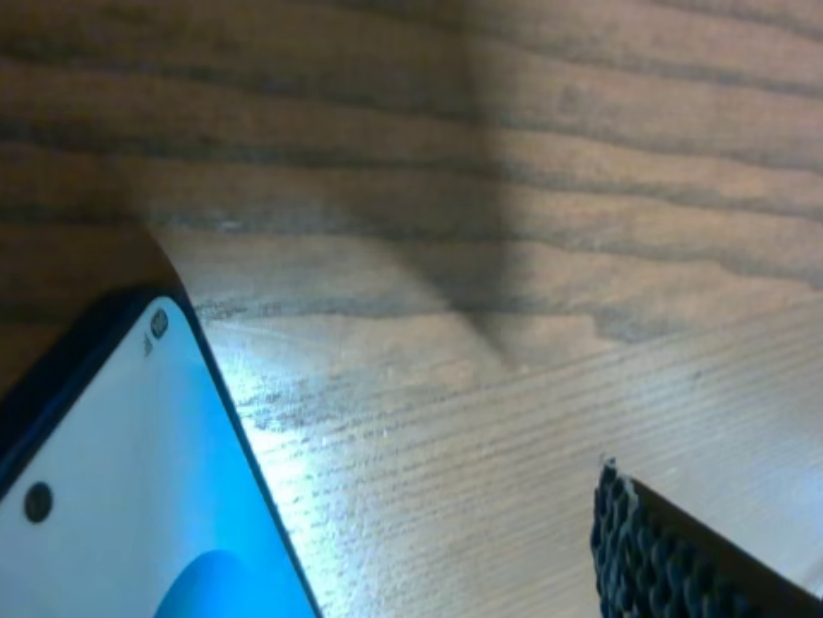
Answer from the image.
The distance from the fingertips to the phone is 5 centimeters.
